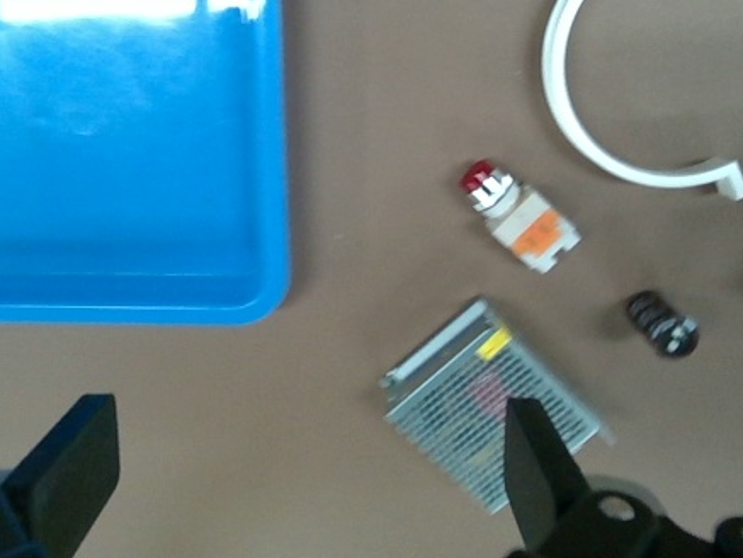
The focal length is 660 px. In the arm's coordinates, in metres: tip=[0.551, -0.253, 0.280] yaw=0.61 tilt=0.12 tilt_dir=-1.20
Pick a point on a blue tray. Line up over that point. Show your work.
Blue tray: pixel (46, 138)
Where the gripper would land: (348, 188)
Gap right in the picture ≈ -0.203 m
Gap up in the picture ≈ 0.038 m
Picture right, in the arm's axes = (cos(yaw), sin(yaw)) = (cos(0.61), sin(0.61)) = (0.820, 0.573)
Picture up, in the arm's axes = (-sin(yaw), cos(yaw)) = (-0.573, 0.820)
Move = gap right × picture right + gap up × picture up = -0.203 × (0.820, 0.573) + 0.038 × (-0.573, 0.820) = (-0.188, -0.085) m
Target = tip + move = (0.551, -0.253) + (-0.188, -0.085) = (0.363, -0.338) m
Length of the move = √((-0.188)² + (-0.085)²) = 0.206 m
Lined up before moving (within 0.02 m)? 0.206 ≥ 0.02, so no
